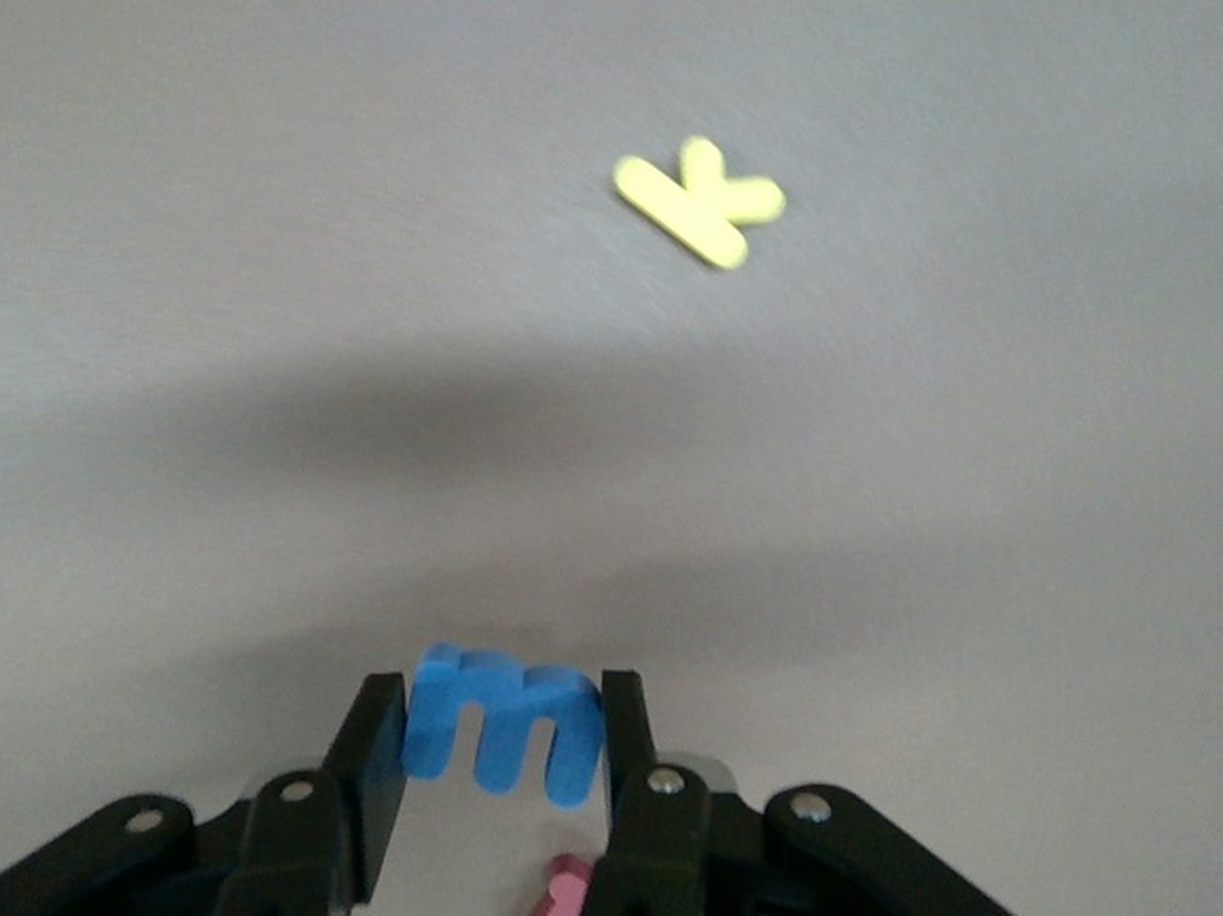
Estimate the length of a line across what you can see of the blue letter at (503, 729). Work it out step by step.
True size ~ 2.6 cm
Edge pixels: (491, 793), (518, 660)
Size in the image = sqrt((518 - 491)**2 + (793 - 660)**2) = 136 px
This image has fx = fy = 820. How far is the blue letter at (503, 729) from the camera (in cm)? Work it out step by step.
Depth = focal length * true size / size in the image = 820 * 2.6 / 136 = 15.7 cm
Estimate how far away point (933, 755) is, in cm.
20.3
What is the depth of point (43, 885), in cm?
9.5
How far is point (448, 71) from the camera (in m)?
0.184
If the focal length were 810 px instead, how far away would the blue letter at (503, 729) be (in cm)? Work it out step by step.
Depth = focal length * true size / size in the image = 810 * 2.6 / 136 = 15.5 cm
